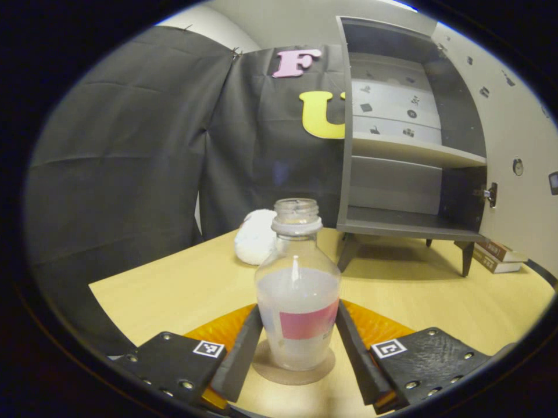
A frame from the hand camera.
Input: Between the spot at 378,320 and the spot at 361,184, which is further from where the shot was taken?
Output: The spot at 361,184.
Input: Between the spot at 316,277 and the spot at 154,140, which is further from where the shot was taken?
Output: The spot at 154,140.
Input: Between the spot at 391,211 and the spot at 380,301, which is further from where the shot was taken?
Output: The spot at 391,211.
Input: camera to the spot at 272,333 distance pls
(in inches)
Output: 4.1 in.
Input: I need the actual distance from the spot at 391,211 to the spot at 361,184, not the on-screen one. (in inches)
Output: 5.6 in.
